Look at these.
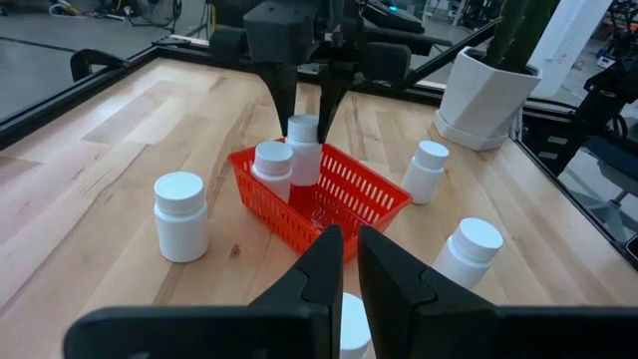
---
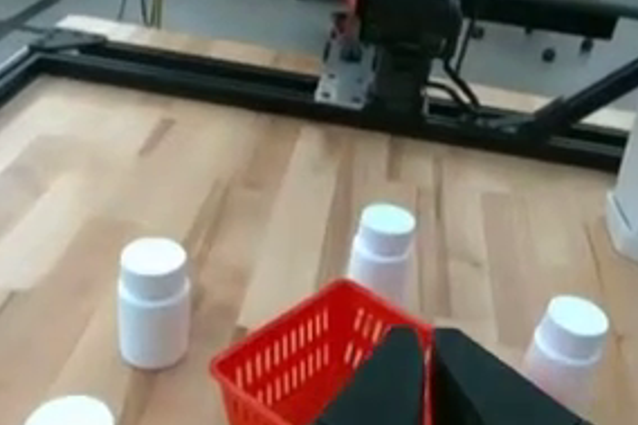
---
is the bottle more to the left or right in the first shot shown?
left
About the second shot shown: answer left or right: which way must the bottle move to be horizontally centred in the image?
right
